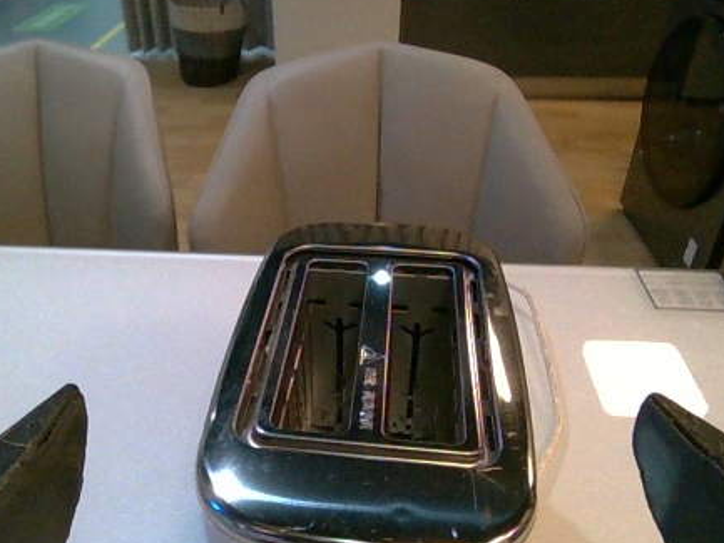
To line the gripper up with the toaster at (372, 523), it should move 19 mm to the right and 153 mm down.
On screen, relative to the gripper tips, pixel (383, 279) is higher.
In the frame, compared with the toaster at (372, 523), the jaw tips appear higher.
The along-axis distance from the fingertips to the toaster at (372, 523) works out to 102 mm.
